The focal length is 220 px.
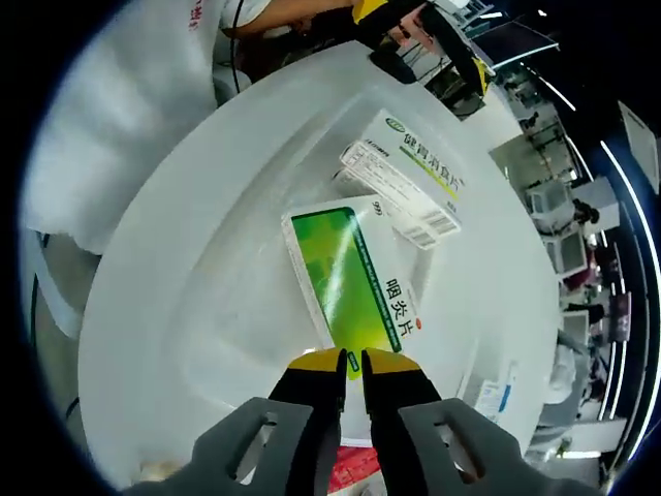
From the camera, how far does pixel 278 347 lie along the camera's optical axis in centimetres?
14.6

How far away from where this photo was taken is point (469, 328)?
283mm

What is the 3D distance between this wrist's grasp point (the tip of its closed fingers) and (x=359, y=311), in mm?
25

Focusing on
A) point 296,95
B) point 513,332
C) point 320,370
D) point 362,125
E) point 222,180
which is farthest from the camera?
point 513,332

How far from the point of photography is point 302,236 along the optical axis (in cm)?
14.3

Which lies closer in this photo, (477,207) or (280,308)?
(280,308)

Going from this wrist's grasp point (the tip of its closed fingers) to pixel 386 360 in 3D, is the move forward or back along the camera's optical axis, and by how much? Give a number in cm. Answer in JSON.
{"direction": "back", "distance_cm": 3.5}

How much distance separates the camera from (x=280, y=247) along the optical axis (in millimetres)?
169

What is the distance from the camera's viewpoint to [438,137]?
0.404m

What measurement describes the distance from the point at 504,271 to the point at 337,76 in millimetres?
526

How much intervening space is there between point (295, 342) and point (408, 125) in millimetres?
386

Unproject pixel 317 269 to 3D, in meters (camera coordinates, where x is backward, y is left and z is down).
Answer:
(-0.142, 0.022, 0.011)

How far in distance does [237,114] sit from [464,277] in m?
0.368

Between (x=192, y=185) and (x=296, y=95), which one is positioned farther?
(x=296, y=95)

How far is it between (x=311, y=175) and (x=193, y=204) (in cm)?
11.4

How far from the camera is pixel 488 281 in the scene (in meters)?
0.351

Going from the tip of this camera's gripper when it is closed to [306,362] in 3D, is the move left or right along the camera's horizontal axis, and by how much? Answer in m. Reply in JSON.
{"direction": "left", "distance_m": 0.032}

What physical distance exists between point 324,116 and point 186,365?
294 mm

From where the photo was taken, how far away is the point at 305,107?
224 mm

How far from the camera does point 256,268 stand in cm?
15.4

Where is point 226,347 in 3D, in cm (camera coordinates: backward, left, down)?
(-12.6, 8.8, 6.8)

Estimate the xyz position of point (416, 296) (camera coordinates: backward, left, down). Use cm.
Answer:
(-23.6, -7.2, 4.9)

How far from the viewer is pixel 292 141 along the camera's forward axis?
0.661 feet

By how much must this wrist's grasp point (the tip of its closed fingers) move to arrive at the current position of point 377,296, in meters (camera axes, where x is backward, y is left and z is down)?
(-0.027, -0.007, -0.024)

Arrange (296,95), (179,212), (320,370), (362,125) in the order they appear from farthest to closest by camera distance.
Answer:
1. (362,125)
2. (296,95)
3. (179,212)
4. (320,370)

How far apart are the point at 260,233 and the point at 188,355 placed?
11.1cm
